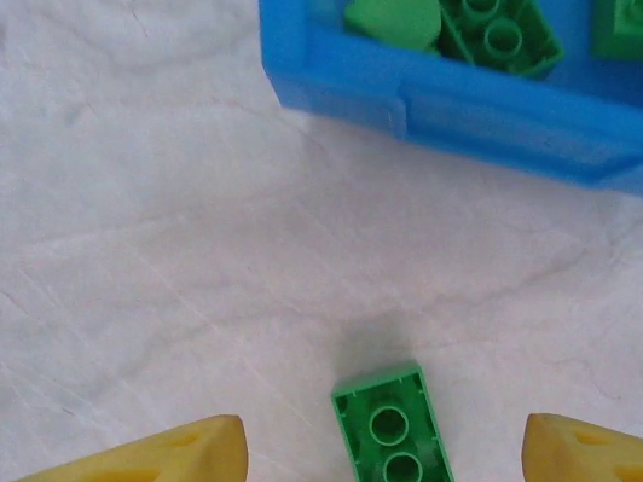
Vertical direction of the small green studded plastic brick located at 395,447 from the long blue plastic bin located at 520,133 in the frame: down
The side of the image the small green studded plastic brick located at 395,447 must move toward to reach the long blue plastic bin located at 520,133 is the right.
